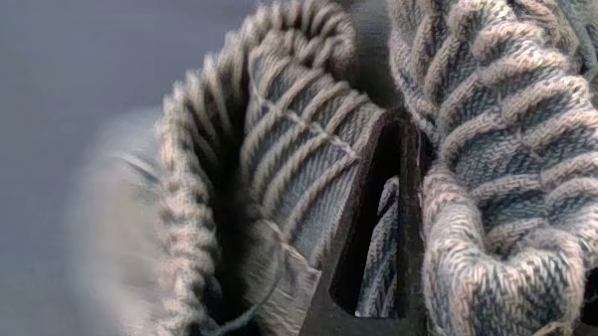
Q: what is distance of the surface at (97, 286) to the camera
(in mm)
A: 260mm.
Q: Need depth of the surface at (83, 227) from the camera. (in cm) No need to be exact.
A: 27cm.
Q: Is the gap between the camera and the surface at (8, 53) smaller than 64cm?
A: Yes.
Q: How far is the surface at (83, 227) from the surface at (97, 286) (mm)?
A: 25mm.
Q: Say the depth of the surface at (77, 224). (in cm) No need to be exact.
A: 27cm.
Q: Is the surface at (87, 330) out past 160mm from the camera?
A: Yes.
